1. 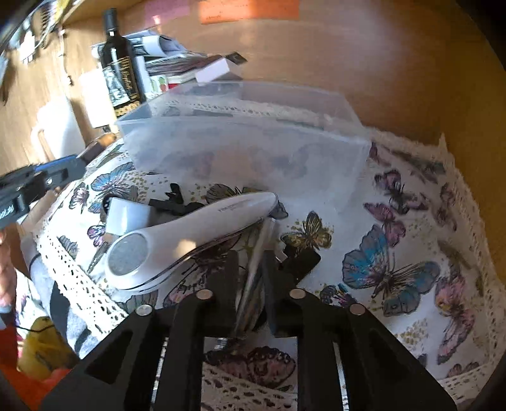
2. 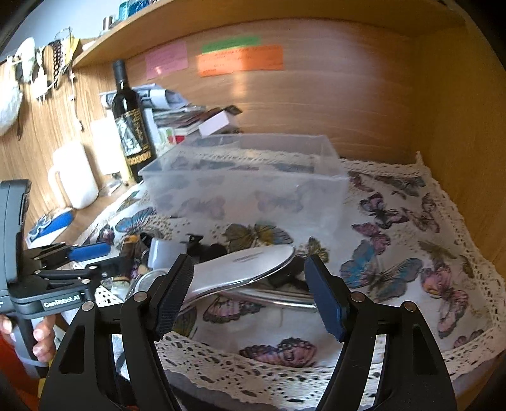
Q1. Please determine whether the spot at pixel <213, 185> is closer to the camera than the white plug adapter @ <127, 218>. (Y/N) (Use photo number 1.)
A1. N

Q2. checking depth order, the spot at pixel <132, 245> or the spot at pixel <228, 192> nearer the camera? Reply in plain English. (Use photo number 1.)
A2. In the depth comparison of the spot at pixel <132, 245> and the spot at pixel <228, 192>, the closer one is the spot at pixel <132, 245>.

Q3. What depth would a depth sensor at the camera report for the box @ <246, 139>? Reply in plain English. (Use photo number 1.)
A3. The distance between the lens and the box @ <246, 139> is 15.1 centimeters.

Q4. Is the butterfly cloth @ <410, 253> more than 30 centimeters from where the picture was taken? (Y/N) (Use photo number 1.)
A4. N

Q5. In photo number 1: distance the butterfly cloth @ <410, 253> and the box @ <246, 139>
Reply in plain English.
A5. The estimated distance from the box @ <246, 139> to the butterfly cloth @ <410, 253> is 18.3 centimeters.

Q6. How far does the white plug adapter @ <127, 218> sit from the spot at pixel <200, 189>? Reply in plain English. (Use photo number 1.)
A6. Taking depth into account, the spot at pixel <200, 189> and the white plug adapter @ <127, 218> are 8.2 centimeters apart.

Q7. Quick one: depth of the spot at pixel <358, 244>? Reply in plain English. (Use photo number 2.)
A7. The camera is separated from the spot at pixel <358, 244> by 19.9 centimeters.

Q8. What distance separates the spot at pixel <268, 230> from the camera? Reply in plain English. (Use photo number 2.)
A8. Looking through the camera, the spot at pixel <268, 230> is about 23.1 centimeters away.

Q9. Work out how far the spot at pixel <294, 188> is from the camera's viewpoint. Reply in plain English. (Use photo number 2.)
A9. Measured from the camera, the spot at pixel <294, 188> is 19.9 centimeters away.

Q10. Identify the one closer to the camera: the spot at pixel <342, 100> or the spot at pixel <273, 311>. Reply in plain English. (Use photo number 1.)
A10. From the camera's viewpoint, the closer of the spot at pixel <342, 100> and the spot at pixel <273, 311> is the spot at pixel <273, 311>.

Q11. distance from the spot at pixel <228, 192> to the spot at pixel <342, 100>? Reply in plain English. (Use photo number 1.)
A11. The straight-line distance between the spot at pixel <228, 192> and the spot at pixel <342, 100> is 18.5 centimeters.

